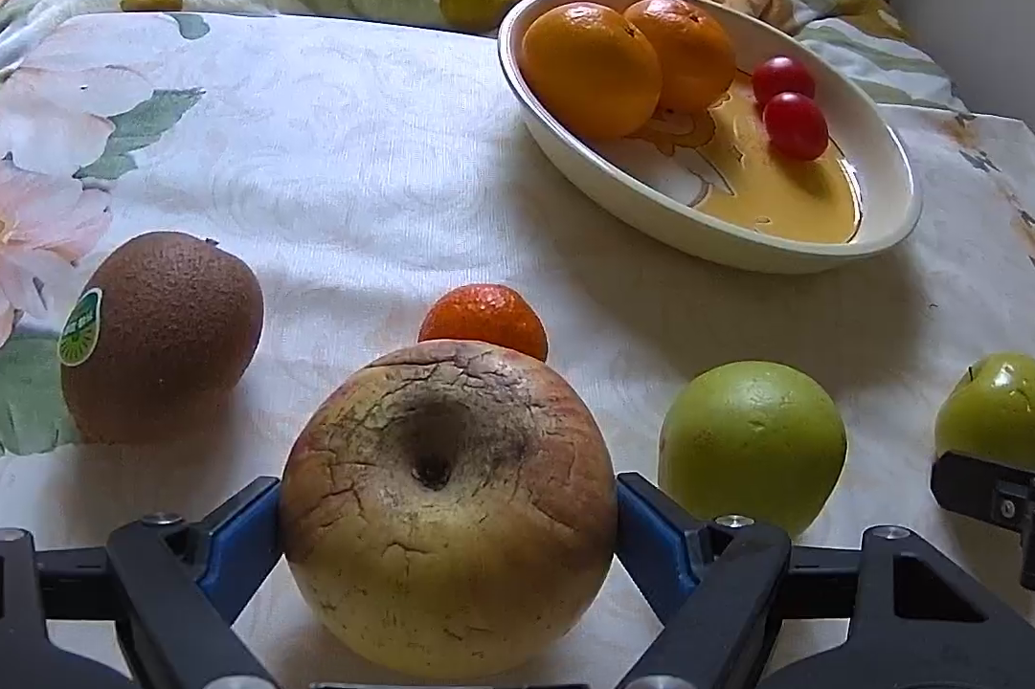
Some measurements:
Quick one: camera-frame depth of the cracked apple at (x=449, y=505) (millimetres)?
114
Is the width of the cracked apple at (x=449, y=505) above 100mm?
no
